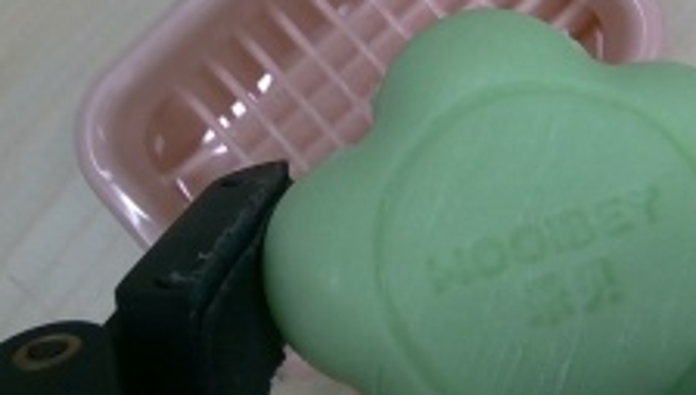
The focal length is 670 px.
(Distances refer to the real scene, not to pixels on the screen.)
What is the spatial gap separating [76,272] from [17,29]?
2.73 inches

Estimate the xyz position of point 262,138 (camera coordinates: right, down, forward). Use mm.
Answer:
(-21, -15, 175)

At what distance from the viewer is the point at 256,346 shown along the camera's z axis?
0.082 m

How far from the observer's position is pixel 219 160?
17.2 centimetres

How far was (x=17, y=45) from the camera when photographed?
0.199 meters

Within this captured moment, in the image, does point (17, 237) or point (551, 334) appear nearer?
point (551, 334)

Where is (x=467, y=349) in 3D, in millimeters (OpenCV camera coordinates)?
(13, 16, 71)

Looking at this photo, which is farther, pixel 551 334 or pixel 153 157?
pixel 153 157

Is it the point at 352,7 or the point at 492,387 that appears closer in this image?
the point at 492,387

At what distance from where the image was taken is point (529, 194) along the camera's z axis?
0.070 m

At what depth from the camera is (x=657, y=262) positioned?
0.225 feet

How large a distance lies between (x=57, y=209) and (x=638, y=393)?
16.8 cm

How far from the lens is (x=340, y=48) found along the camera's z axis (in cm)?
17.6

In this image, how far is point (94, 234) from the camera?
193 mm

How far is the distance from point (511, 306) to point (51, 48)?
0.554 ft

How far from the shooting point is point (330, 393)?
0.594 feet

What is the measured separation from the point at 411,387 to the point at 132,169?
0.108m
